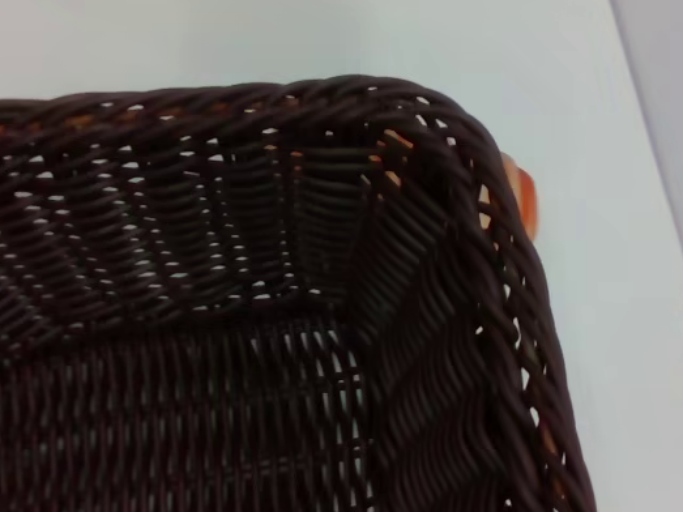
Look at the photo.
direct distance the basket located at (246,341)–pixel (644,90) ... 319 mm
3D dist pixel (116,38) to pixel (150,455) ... 216 mm
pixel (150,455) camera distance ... 337 mm
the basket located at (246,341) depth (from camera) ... 366 mm
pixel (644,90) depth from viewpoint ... 517 mm
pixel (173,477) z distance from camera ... 334 mm
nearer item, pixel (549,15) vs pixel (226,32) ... pixel (226,32)
